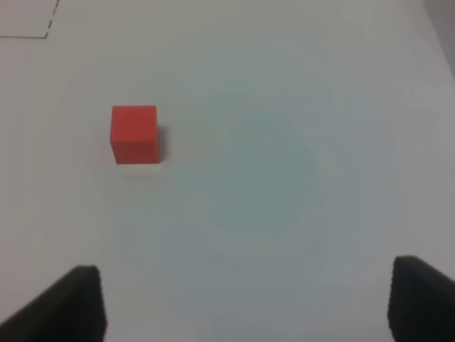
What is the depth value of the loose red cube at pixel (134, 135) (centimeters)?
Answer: 38.7 centimeters
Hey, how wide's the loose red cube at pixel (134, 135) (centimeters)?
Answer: 4.2 centimeters
